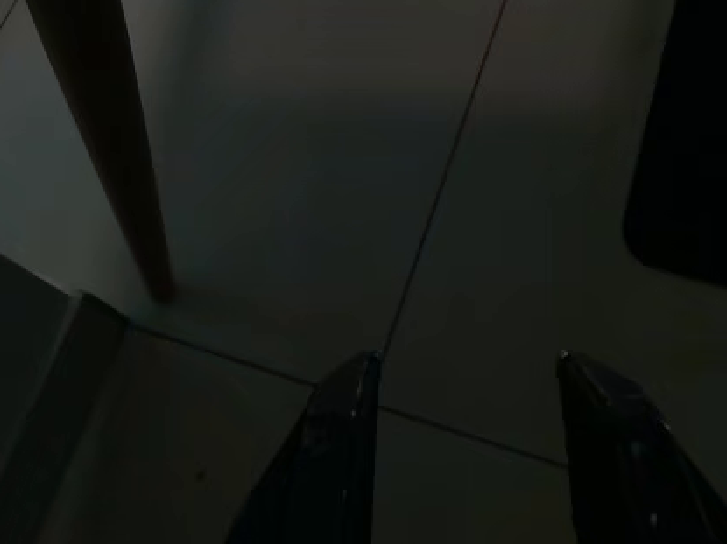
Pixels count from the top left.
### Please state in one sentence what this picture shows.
The picture shows a dimly lit tiled floor seen past two dark gripper fingers, with a tapered brown leg at the left and a black, round-cornered shape at the right.

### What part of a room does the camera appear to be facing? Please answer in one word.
Floor

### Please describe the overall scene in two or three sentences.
The photo is very dark and looks down on a pale tiled floor crossed by thin dark seams, with two dark gripper fingers reaching in from the bottom edge. A tapered brown leg stands at the upper left, and a grey, raised edge is visible at the lower left. A black shape with a rounded corner enters from the right side.

### Check whether the distance from the camera to the table leg at column 88, row 69 exceeds 96 centimetres. True or false?
False

